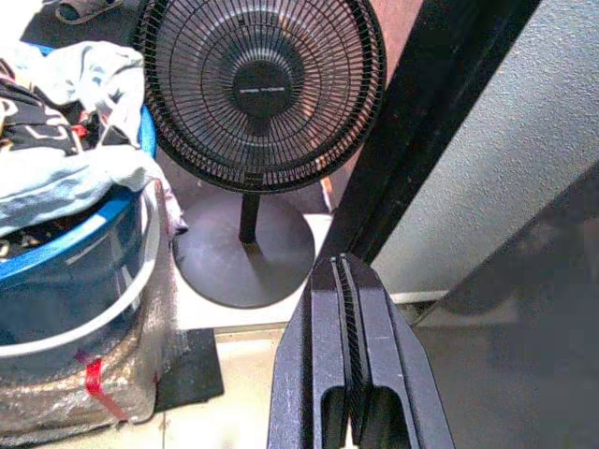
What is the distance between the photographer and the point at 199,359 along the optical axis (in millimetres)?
772

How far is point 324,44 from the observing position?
0.516m

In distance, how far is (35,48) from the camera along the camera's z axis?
384mm

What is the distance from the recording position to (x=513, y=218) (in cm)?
67.1

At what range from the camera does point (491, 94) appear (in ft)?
1.432

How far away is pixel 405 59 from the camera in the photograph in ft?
1.622

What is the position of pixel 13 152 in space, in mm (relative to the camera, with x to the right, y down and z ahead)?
(-222, -52, 292)

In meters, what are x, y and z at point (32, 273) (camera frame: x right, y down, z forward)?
(-0.186, 0.038, 0.263)

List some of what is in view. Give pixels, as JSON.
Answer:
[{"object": "white wire handle", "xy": [141, 282]}]

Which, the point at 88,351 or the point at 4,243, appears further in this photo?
the point at 88,351

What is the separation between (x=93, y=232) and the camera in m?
0.286

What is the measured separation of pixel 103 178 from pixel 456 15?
1.266ft

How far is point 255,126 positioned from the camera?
0.568 meters

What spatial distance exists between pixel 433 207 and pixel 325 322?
567 millimetres

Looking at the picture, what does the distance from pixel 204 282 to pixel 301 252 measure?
9.48 inches

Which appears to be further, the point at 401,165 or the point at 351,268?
the point at 401,165

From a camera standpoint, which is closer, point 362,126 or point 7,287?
point 7,287

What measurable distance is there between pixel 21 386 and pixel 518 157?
2.345ft
